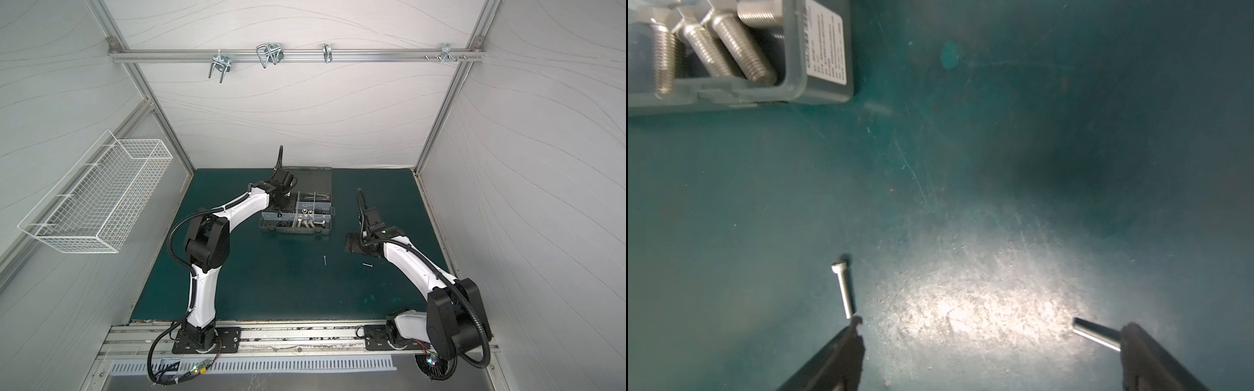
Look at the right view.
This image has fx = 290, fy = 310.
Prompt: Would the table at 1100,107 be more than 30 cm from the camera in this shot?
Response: no

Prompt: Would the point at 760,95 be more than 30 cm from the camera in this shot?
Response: no

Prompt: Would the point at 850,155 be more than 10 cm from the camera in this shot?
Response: yes

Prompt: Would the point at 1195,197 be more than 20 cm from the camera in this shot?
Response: no

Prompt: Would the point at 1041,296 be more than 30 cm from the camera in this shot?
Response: no

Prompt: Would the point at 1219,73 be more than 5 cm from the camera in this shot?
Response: yes

